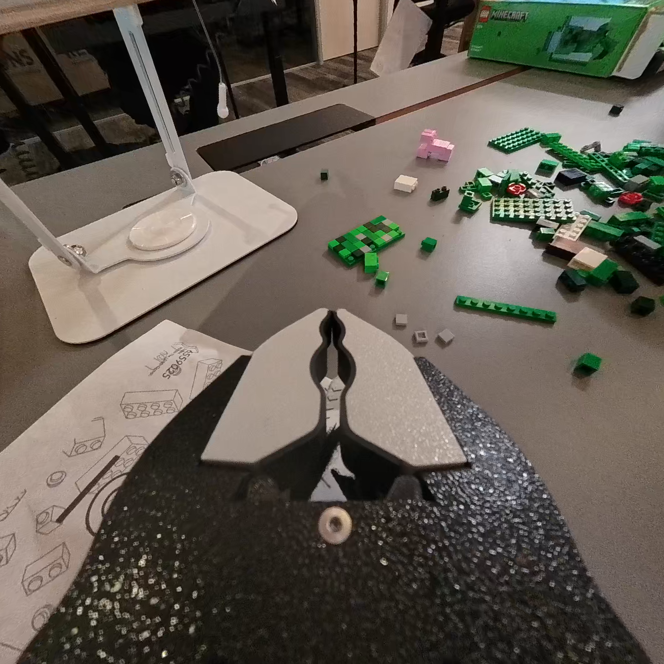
Is point (x=15, y=154) in excess of 87 cm from the lens?
a: No
b: Yes
b
point (x=295, y=67) vs point (x=176, y=7), which is further away
a: point (x=176, y=7)
b: point (x=295, y=67)
b
From where this photo was taken, how far away is point (x=336, y=98)?
a: 68.8 cm
b: 48.2 cm
b
Tell me the distance from the viewpoint to point (x=573, y=481).
a: 6.2 cm
b: 13.7 cm
b
Let me know the depth of point (x=499, y=334).
a: 18.9 cm
b: 32.5 cm
c: 10.9 cm
d: 6.4 cm
a
